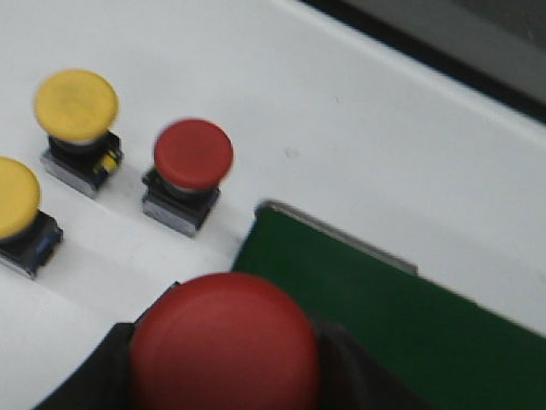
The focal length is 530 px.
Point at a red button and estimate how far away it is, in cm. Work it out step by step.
Position in the image: (225, 357)
Edges: (131, 377), (319, 377)
Apparent span = 319 - 131 = 188 px
Physical span ~ 3.7 cm
Depth = focal length * physical span / apparent span = 530 * 3.7 / 188 = 10.4 cm
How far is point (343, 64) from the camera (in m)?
0.371
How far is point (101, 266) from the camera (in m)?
0.297
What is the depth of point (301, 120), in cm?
34.9
